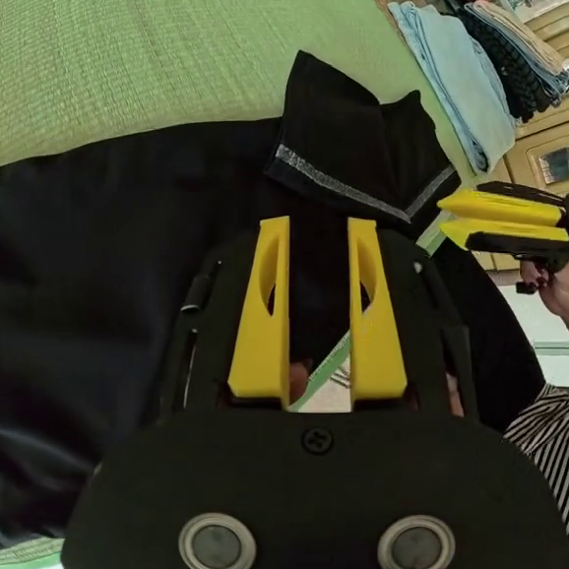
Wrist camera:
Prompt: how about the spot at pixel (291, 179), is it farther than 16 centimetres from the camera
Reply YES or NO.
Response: YES.

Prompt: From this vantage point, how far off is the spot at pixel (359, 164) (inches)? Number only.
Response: 13.0

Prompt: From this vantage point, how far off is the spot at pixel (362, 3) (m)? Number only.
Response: 0.383

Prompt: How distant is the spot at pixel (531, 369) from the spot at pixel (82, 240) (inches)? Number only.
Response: 24.5

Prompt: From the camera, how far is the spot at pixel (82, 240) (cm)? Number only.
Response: 19.3

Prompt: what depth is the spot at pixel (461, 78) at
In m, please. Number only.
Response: 0.479

